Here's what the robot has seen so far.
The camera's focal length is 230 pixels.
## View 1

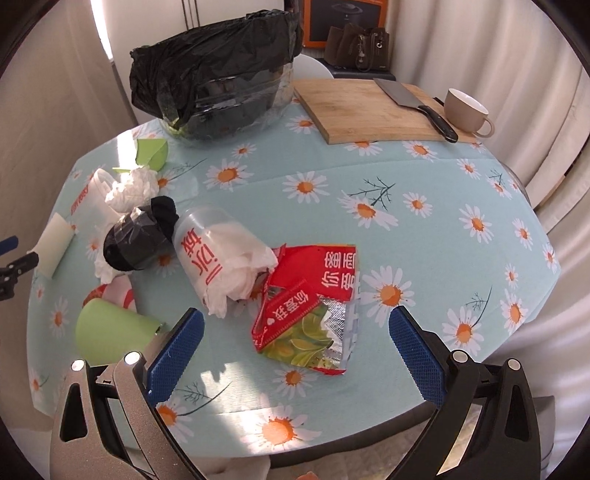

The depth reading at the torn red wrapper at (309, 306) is 18.7 cm.
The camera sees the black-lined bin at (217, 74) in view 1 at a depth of 19.1 cm.
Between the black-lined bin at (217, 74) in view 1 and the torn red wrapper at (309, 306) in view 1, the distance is 26.4 cm.
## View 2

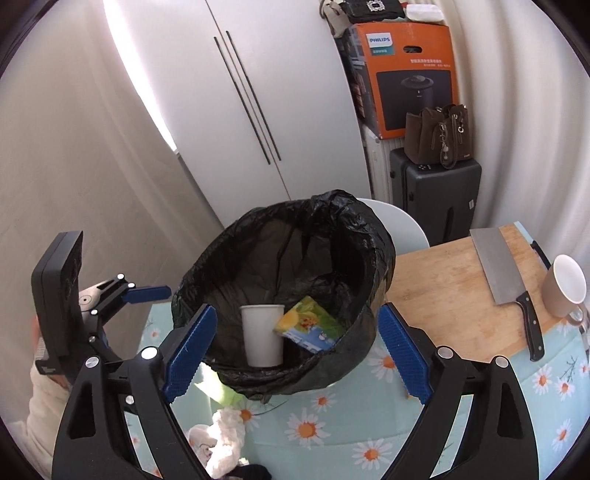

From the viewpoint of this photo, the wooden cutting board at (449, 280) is 31.9 cm away.
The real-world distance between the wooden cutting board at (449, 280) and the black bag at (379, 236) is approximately 21.9 cm.
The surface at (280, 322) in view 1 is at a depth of 18.1 cm.
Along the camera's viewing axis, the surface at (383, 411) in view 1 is 14.6 cm out.
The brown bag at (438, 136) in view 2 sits 63.2 cm from the camera.
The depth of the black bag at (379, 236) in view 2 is 21.5 cm.
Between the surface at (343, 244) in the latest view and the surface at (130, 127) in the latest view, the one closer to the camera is the surface at (343, 244) in the latest view.
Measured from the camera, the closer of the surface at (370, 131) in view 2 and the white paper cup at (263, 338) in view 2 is the white paper cup at (263, 338) in view 2.
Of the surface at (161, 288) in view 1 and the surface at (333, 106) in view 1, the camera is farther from the surface at (333, 106) in view 1.
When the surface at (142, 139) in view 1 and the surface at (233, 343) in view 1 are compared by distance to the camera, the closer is the surface at (233, 343) in view 1.
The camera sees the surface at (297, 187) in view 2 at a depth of 132.8 cm.
